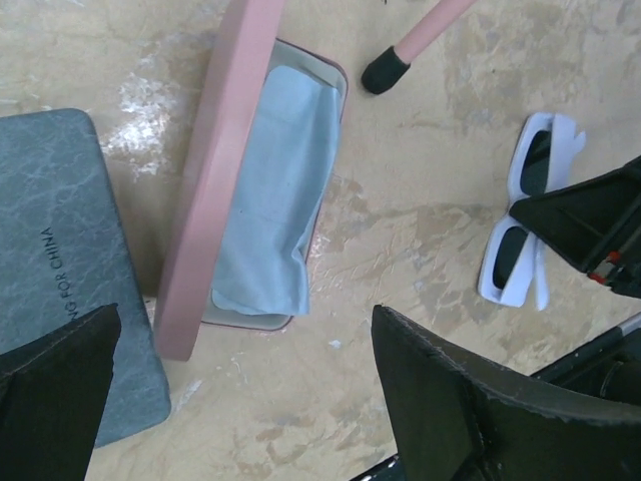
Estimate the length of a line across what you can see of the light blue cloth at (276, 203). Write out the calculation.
Physical size ≈ 14.2 cm
Edges: (257, 314), (300, 72)
Apparent size = √((300 − 257)² + (314 − 72)²) = 246 px
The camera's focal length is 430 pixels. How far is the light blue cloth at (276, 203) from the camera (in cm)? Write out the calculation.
Distance from the camera = focal length × physical size ÷ apparent size = 430 × 14.2 ÷ 246 = 24.8 cm
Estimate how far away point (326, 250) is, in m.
0.279
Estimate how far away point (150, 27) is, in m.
0.223
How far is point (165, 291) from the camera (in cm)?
16.8
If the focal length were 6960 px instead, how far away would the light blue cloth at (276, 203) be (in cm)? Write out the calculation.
Distance from the camera = focal length × physical size ÷ apparent size = 6960 × 14.2 ÷ 246 = 401.8 cm
